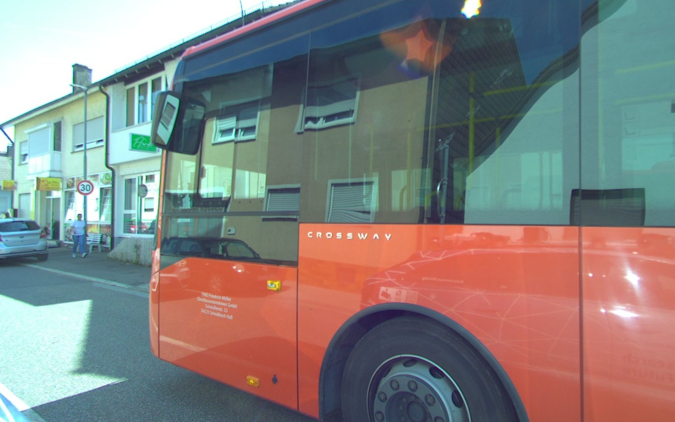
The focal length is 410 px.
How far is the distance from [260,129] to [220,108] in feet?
1.65

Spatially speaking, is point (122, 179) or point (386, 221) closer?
point (386, 221)

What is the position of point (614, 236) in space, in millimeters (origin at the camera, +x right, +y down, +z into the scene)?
(1056, 96, 1586)

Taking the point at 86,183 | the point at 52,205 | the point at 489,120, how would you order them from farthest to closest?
the point at 52,205 > the point at 86,183 > the point at 489,120

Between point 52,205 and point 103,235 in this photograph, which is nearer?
point 103,235

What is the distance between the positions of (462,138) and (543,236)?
1.87 ft

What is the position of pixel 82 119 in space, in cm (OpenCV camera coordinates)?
(-1149, -401, 1838)

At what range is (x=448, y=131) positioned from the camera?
1.93m

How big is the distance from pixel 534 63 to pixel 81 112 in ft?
69.1

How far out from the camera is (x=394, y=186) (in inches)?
87.5

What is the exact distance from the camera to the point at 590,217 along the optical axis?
5.41ft

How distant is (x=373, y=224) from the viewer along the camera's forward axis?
2.19m

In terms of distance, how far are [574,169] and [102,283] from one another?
11.1 meters

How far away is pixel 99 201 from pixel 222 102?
16.1 meters

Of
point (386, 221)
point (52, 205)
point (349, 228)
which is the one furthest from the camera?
point (52, 205)

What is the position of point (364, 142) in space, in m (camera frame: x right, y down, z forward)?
(0.20, -0.49, 3.04)

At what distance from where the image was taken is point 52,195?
21096 mm

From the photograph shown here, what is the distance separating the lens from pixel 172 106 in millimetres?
3229

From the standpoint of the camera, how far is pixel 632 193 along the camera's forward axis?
1591mm

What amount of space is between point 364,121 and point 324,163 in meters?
0.63

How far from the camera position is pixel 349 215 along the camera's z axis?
2372 millimetres

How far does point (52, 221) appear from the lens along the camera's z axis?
2145 centimetres

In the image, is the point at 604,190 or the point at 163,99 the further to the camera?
the point at 163,99
